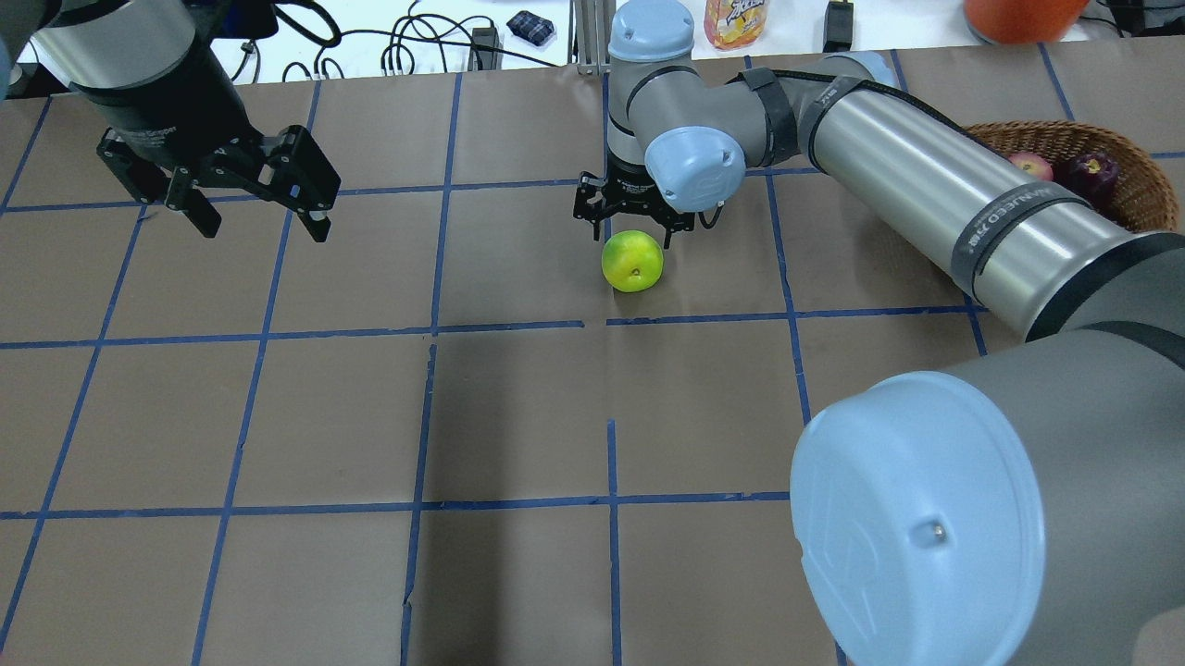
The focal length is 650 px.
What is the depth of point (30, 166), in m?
1.057
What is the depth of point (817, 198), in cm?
94.8
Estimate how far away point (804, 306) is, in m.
0.875
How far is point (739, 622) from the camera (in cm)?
72.1
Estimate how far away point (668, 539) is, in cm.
76.4
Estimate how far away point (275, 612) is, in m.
0.751
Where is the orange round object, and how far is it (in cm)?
(1010, 21), 109.7 cm
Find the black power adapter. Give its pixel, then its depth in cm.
(838, 14), 117.7 cm
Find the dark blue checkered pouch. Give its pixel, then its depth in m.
(532, 30), 1.207 m
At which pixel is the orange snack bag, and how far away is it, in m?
(729, 24), 1.142 m
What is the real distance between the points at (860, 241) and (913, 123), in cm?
48.2
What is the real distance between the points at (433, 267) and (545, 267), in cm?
16.4
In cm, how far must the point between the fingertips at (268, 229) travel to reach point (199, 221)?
4.8
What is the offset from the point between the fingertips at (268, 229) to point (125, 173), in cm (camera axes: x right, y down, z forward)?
-6.5, -2.9, -6.9
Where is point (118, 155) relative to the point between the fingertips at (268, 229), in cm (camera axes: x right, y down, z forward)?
-6.0, -3.7, -8.3
